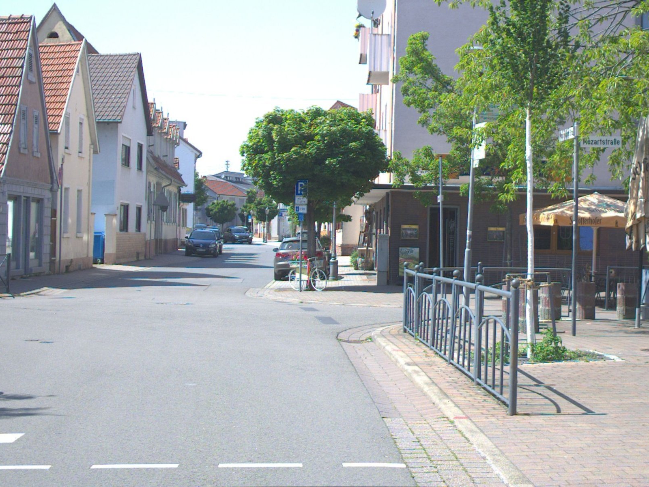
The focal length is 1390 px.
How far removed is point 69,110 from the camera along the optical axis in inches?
1777

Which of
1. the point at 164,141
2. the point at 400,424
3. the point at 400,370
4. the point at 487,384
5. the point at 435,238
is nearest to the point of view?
the point at 400,424

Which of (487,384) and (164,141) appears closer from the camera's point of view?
(487,384)

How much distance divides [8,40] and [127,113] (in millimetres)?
16638

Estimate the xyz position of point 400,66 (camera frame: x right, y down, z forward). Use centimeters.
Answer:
(226, -524, 4134)

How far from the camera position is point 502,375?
13867 millimetres

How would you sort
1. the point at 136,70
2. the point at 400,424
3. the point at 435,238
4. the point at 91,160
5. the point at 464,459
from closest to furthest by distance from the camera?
the point at 464,459, the point at 400,424, the point at 435,238, the point at 91,160, the point at 136,70

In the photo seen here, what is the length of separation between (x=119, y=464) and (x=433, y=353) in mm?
8258

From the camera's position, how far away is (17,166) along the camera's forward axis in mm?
37613

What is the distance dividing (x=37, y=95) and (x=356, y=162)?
9920 millimetres

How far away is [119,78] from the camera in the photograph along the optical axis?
197 feet

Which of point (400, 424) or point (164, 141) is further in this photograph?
point (164, 141)

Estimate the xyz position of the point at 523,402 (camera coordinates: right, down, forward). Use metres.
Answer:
(1.52, 1.20, 10.59)

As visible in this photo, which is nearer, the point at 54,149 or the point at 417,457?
the point at 417,457

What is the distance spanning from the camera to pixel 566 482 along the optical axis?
26.3 feet

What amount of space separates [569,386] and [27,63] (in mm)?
29801

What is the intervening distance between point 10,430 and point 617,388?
5545mm

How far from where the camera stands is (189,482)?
807 cm

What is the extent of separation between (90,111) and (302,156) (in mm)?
13534

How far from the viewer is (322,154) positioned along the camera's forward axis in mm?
37177

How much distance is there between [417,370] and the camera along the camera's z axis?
1482cm

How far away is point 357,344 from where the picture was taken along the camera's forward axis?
770 inches

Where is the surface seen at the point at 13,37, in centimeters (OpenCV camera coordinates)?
(-909, -598, 4059)
